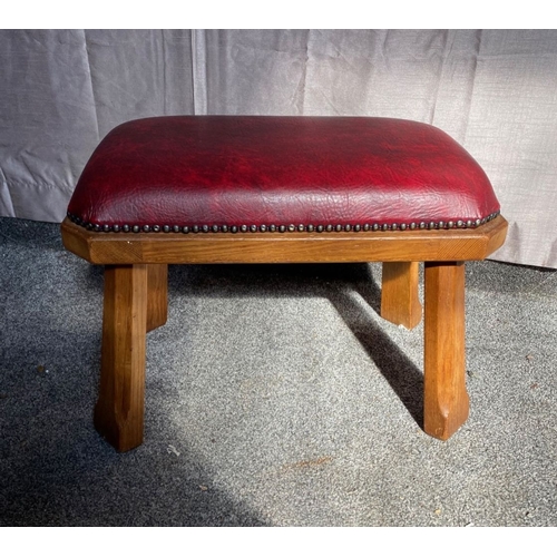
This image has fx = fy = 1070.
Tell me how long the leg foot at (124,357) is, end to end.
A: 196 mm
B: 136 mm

A: 196 mm

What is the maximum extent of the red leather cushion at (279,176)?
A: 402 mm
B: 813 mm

A: 402 mm

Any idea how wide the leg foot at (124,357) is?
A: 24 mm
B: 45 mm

B: 45 mm

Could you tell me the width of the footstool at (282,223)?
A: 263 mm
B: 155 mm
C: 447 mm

C: 447 mm

